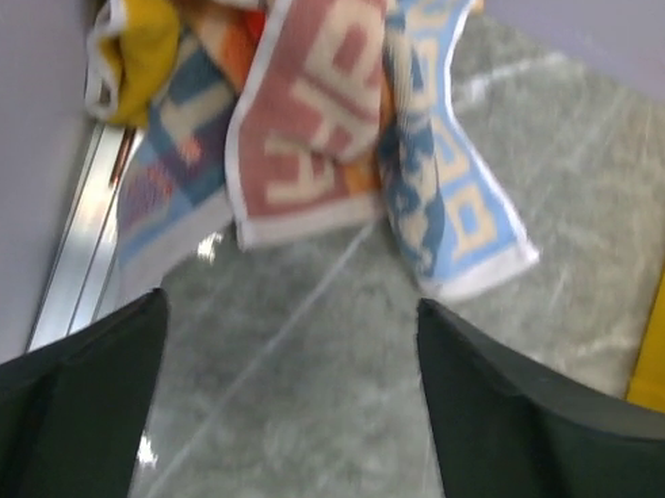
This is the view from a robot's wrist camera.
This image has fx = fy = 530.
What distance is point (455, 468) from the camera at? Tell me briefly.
Depth: 11.0 cm.

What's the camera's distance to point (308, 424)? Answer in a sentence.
Its depth is about 28.7 cm.

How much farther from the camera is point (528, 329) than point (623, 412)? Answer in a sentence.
Point (528, 329) is farther by 25.2 cm.

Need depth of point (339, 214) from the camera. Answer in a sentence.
Point (339, 214) sits about 27.9 cm away.

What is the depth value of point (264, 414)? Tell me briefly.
About 28.0 cm from the camera.

